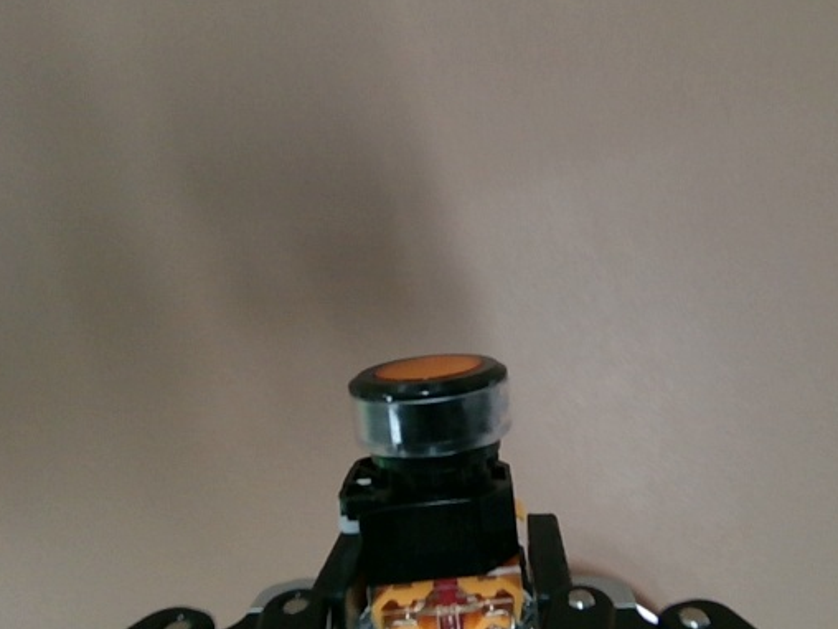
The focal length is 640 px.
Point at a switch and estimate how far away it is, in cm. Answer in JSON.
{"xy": [431, 448], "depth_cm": 12.6}
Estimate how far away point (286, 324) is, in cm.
35.9
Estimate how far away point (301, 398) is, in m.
0.36
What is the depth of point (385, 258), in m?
0.36
